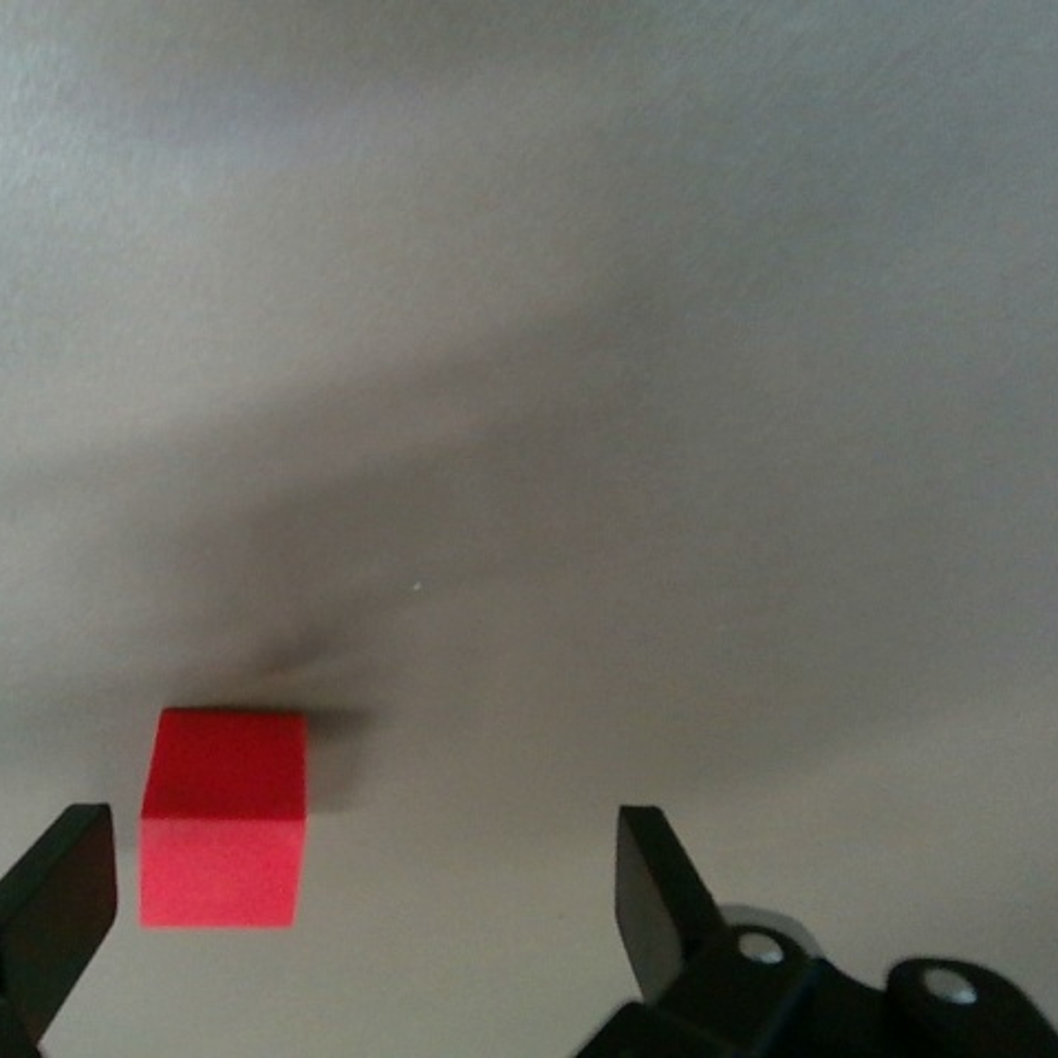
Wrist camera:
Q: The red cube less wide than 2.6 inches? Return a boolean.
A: true
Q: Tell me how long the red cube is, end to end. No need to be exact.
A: 2 inches
